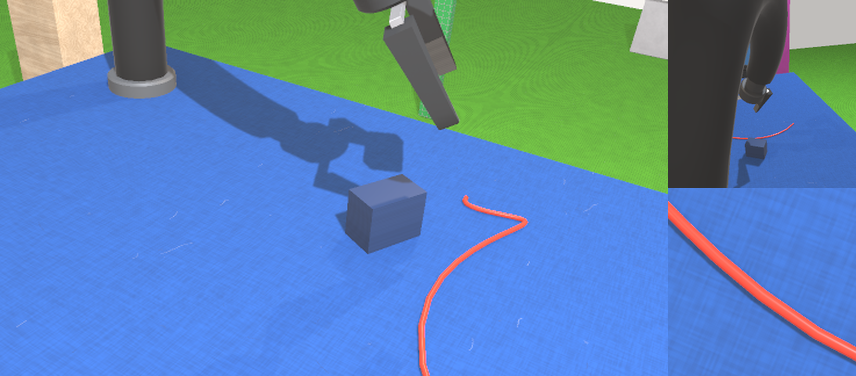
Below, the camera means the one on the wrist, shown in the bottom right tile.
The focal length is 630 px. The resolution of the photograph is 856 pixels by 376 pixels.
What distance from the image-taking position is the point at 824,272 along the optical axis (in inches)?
10.06

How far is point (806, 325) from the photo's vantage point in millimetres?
248

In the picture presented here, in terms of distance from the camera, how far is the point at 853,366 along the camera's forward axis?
0.251m

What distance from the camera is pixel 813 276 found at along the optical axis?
25.5cm
